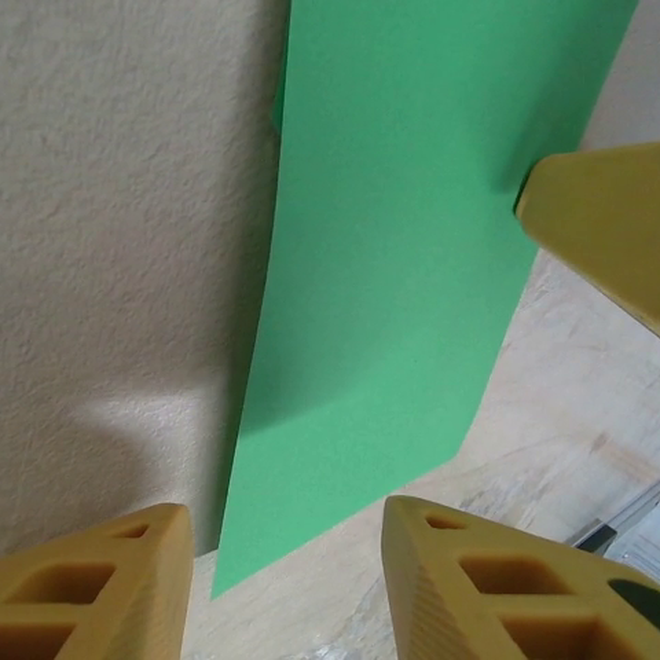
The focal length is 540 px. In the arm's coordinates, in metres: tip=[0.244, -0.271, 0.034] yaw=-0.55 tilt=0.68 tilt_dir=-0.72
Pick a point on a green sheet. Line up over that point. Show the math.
Green sheet: pixel (422, 109)
Spot straight below the gripper: (221, 457)
Gap right in the image ≈ 0.043 m
Gap up in the image ≈ 0.062 m
Image right, in the arm's axes = (cos(yaw), sin(yaw)) = (cos(-0.55), sin(-0.55)) = (0.853, -0.523)
Image up, in the arm's axes = (-sin(yaw), cos(yaw)) = (0.523, 0.853)
Move = gap right · image right + gap up · image up = 0.043 · (0.853, -0.523) + 0.062 · (0.523, 0.853) = (0.069, 0.030) m
New position = tip + move = (0.244, -0.271) + (0.069, 0.030) = (0.313, -0.241) m
Length of the move = √(0.069² + 0.030²) = 0.075 m
Already lined up (within 0.02 m)? 0.075 ≥ 0.02, so no
